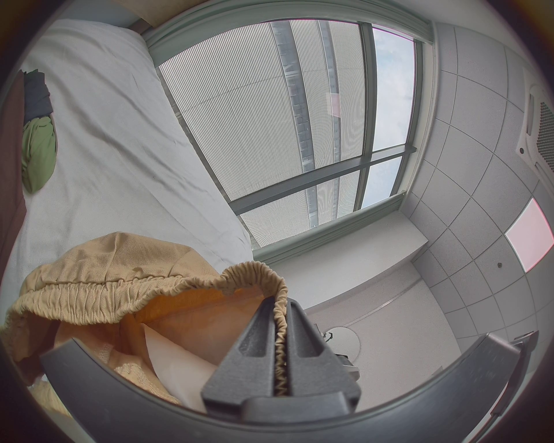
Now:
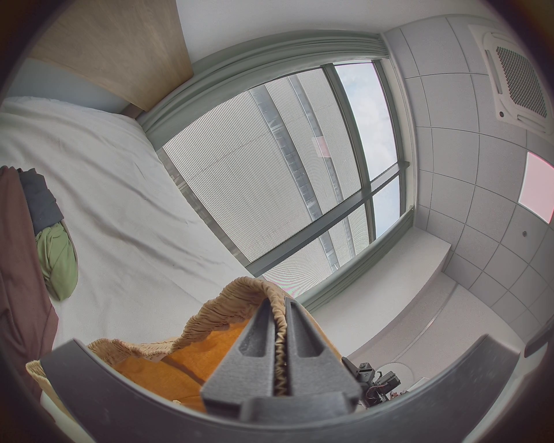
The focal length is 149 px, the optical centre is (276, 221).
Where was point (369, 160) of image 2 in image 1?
[378, 132]
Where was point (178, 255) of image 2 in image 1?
[160, 170]
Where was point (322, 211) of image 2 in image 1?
[316, 167]
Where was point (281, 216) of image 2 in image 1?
[273, 159]
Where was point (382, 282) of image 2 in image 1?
[353, 252]
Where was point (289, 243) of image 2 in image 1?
[275, 189]
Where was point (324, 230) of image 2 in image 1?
[313, 184]
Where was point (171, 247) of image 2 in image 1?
[154, 160]
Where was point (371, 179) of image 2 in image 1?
[374, 150]
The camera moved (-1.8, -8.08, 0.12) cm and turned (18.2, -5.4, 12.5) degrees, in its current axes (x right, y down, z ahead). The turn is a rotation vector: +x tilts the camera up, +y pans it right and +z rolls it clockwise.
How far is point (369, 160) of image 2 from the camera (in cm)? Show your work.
Same point in image 1: (378, 132)
Lens distortion: too large to triangulate
Estimated depth ≈ 157.3 cm
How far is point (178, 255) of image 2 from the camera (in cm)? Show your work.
Same point in image 1: (160, 170)
Lens distortion: too large to triangulate
Estimated depth ≈ 53.2 cm
